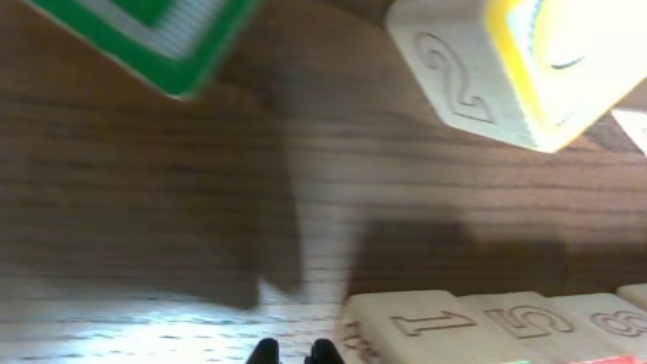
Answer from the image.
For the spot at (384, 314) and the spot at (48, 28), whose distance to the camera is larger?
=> The spot at (384, 314).
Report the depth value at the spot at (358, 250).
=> 11.0 centimeters.
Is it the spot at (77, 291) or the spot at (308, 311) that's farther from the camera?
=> The spot at (308, 311).
